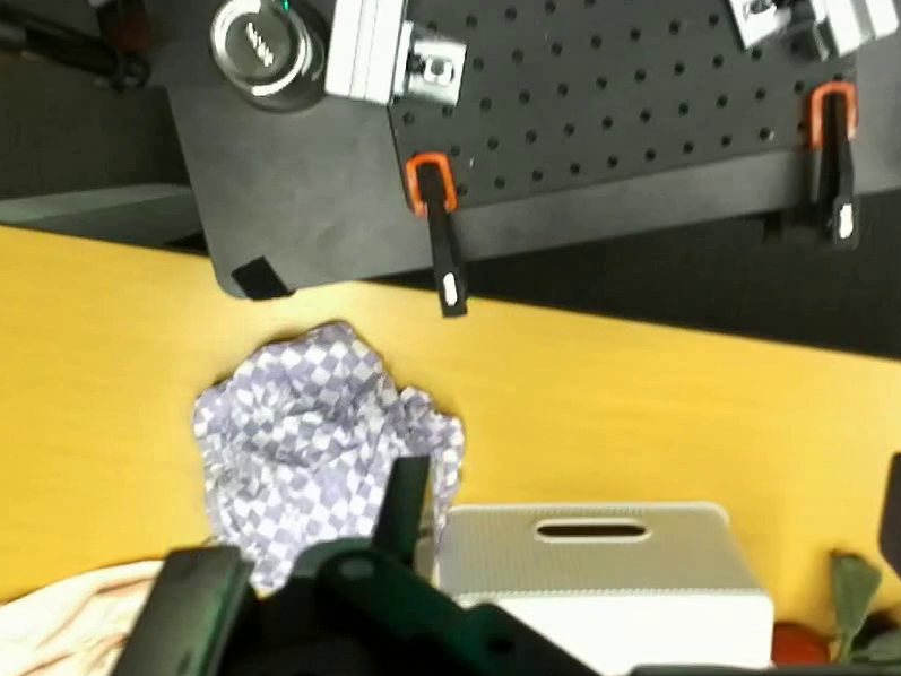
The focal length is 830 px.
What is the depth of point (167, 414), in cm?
77.2
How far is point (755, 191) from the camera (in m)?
0.555
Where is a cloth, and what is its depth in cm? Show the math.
Pixel: (306, 424)
Endpoints: (206, 489), (436, 409)
Size in pixels = sqrt((436 - 206)^2 + (489 - 409)^2) = 244 px
Physical size: about 20.8 cm
Distance = focal length * physical size / size in pixels = 830 * 20.8 / 244 = 70.8 cm
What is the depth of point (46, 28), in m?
0.413
